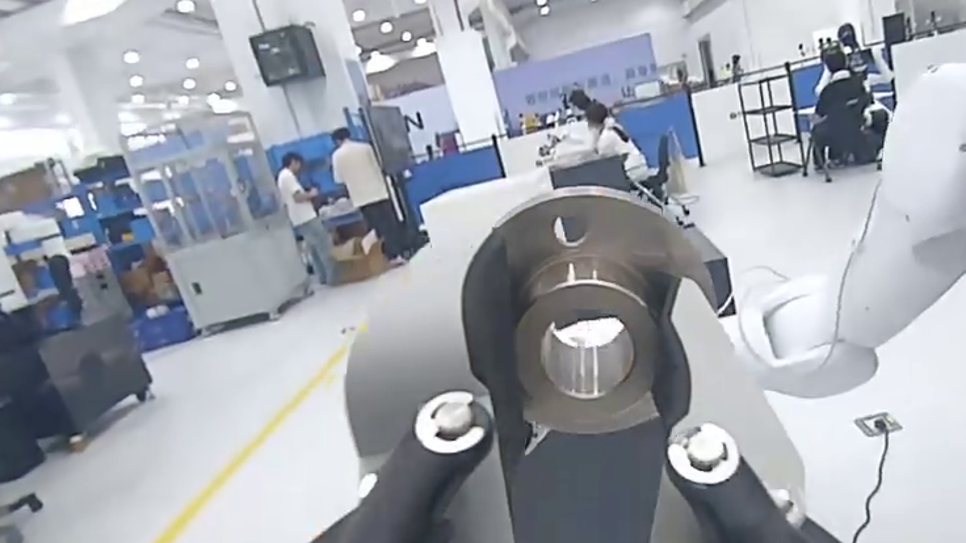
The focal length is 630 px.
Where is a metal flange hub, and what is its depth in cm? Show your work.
Pixel: (579, 346)
Edges: (571, 190), (638, 424)
Size in pixels = sqrt((638 - 571)^2 + (424 - 190)^2) = 243 px
Real size: about 5.2 cm
Depth = focal length * real size / size in pixels = 630 * 5.2 / 243 = 13.5 cm
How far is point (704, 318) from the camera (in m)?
0.117
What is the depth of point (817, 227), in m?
4.676
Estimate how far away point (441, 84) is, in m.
7.503
